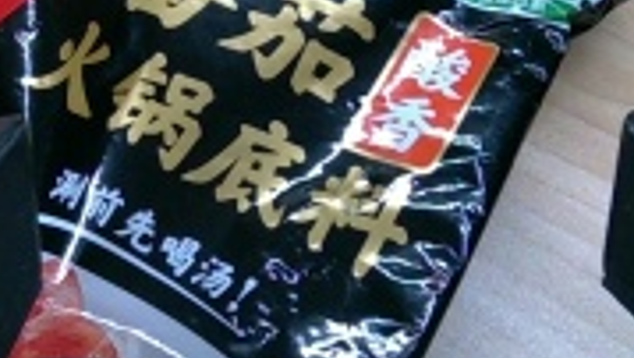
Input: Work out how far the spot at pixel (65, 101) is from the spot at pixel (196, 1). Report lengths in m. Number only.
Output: 0.029
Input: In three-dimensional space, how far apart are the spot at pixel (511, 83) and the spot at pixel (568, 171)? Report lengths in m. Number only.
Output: 0.033
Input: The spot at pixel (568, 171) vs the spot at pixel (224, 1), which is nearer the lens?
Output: spot at pixel (224, 1)
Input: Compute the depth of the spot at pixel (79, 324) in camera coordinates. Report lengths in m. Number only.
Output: 0.115
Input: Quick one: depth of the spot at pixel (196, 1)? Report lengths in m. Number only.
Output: 0.136
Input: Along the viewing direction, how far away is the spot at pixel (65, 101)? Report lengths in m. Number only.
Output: 0.132
